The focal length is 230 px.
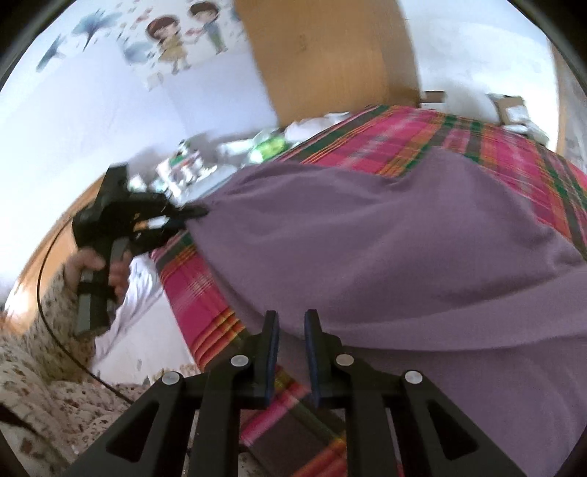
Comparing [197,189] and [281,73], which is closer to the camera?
[197,189]

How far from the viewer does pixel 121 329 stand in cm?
62.5

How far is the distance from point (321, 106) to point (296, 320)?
1.245m

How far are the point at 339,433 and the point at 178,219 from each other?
289mm

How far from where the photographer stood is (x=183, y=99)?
2.984 feet

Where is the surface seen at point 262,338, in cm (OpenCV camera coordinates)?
(-1.2, 3.4, 9.0)

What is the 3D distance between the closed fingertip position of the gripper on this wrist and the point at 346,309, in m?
0.042

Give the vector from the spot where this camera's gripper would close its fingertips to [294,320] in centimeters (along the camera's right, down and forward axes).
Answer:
(0.1, 0.7, 2.3)

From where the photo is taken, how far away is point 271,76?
1.060 m

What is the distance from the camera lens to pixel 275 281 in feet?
0.599

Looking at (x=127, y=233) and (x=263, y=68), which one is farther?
(x=263, y=68)

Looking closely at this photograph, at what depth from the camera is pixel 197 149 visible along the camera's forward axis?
1.107 meters

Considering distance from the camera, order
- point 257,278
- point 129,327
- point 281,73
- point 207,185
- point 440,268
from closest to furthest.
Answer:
point 440,268
point 257,278
point 129,327
point 207,185
point 281,73

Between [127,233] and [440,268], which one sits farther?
[127,233]

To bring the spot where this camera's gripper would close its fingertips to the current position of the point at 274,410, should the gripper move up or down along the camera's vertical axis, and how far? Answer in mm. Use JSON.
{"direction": "down", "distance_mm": 62}

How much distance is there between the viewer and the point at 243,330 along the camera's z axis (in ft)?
0.568

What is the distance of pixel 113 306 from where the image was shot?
17.5 centimetres

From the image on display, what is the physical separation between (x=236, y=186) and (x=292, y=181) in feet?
0.301

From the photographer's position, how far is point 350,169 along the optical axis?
0.307 m

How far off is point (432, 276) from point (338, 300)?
7.3 cm

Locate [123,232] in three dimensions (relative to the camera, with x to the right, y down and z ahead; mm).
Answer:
(-189, -29, 201)

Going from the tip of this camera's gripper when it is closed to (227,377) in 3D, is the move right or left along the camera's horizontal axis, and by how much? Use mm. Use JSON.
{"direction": "left", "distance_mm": 23}

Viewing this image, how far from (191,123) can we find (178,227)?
1.106 m

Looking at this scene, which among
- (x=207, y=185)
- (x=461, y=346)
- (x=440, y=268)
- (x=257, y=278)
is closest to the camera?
(x=461, y=346)

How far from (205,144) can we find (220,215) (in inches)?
44.63

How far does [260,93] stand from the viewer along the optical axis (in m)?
1.183

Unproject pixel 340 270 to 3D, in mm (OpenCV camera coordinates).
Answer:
(37, 10, 170)
